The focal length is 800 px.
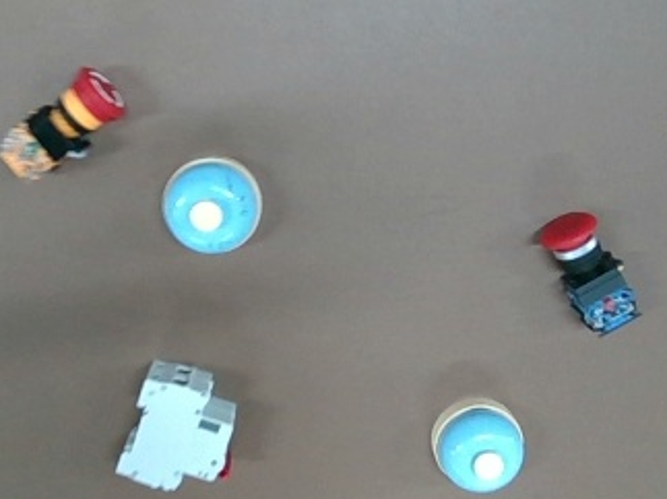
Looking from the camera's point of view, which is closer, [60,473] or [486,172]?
[486,172]

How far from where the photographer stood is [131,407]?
22.20 inches

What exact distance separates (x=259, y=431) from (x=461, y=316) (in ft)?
0.54

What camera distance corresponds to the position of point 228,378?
0.56 m

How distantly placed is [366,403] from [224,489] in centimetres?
12.3

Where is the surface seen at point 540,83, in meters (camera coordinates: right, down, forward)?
(0.132, -0.107, 0.518)

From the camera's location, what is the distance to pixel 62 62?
0.50 metres

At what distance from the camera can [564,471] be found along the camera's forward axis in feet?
1.94

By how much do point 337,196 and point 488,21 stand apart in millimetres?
147

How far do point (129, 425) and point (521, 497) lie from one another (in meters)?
0.29

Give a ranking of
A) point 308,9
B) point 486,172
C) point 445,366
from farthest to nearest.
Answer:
point 445,366 → point 486,172 → point 308,9

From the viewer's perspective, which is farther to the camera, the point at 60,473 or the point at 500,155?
the point at 60,473

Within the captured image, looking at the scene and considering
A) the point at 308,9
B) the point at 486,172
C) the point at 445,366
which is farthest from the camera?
the point at 445,366

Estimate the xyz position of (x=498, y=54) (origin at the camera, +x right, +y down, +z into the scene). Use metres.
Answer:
(0.105, -0.125, 0.512)

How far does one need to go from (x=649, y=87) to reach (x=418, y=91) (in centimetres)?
15.0

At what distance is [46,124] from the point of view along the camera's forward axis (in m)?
0.48

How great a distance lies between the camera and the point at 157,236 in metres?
0.53

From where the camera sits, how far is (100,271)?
537mm

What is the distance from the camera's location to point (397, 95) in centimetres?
51.6

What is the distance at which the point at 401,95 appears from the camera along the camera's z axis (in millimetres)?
516

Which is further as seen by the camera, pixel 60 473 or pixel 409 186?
pixel 60 473

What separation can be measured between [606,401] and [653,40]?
0.25m

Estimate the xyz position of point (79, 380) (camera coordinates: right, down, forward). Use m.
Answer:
(-0.179, 0.092, 0.557)
